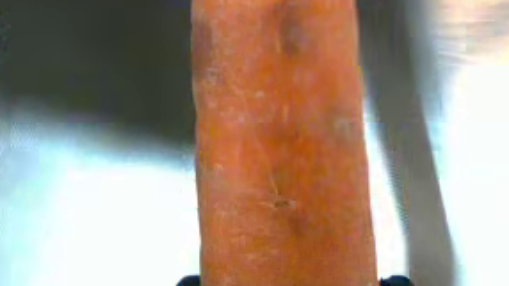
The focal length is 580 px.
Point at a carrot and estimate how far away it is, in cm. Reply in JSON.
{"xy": [289, 278], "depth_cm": 7.4}
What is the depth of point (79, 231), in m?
0.127
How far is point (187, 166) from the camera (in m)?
0.126
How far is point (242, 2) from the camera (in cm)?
7.7
